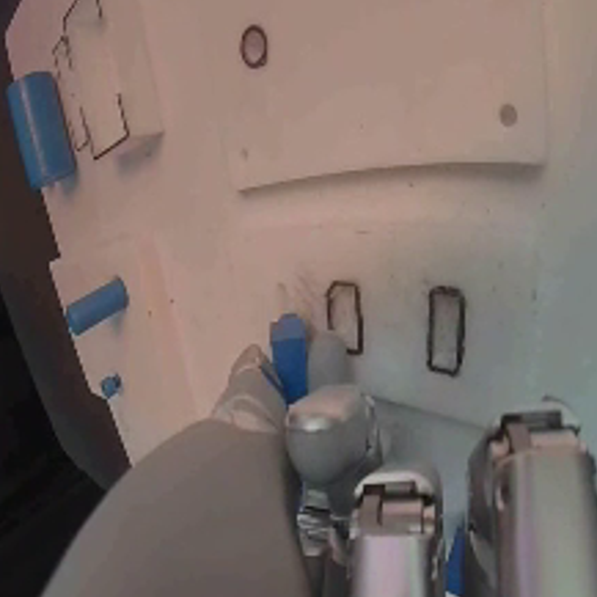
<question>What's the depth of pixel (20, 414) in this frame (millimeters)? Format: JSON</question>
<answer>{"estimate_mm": 813}</answer>
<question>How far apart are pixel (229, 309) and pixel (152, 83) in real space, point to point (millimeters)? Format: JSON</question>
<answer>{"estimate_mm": 95}</answer>
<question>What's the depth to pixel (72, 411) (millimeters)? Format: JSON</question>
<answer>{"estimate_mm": 399}</answer>
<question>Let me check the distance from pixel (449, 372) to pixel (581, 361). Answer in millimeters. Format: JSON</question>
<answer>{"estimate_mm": 46}</answer>
